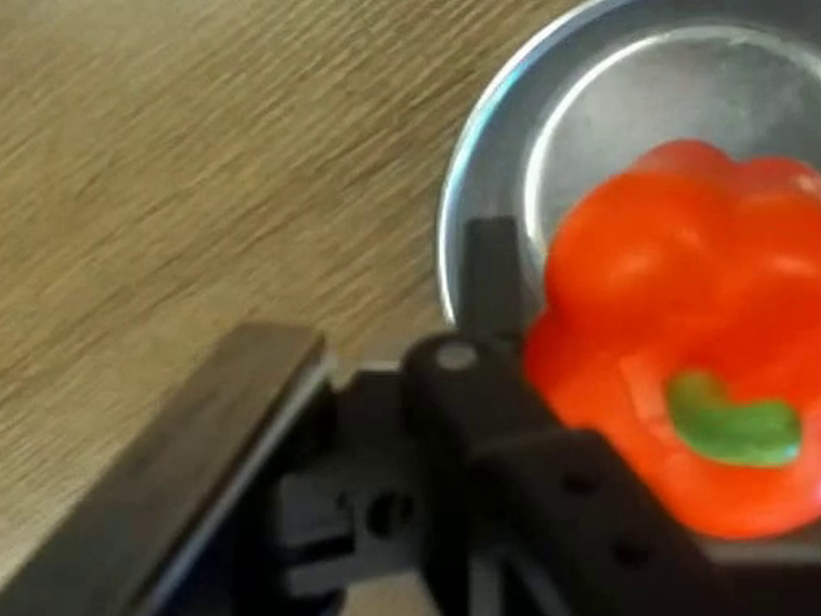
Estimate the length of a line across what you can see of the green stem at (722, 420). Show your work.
Physical size ≈ 1.6 cm
Endpoints: (667, 400), (799, 450)
Size in the image = sqrt((799 - 667)^2 + (450 - 400)^2) = 141 px
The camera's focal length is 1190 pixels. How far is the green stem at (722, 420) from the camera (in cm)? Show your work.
Depth = focal length * physical size / size in the image = 1190 * 1.6 / 141 = 13.5 cm
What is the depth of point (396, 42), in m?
0.290
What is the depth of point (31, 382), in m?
0.317
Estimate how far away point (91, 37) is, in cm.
29.6
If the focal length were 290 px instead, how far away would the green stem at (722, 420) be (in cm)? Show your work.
Depth = focal length * physical size / size in the image = 290 * 1.6 / 141 = 3.3 cm
